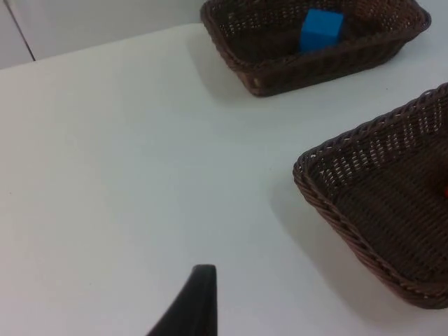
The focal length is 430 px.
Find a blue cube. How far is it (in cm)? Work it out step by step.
Pixel: (322, 30)
Opposite edges: (301, 30), (340, 36)
Size in the image = sqrt((340 - 301)^2 + (36 - 30)^2) = 39 px
Actual size ≈ 5.3 cm
Depth = focal length * actual size / size in the image = 430 * 5.3 / 39 = 58.4 cm
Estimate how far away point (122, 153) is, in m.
0.557
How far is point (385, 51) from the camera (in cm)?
59.9
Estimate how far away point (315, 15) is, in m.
0.608
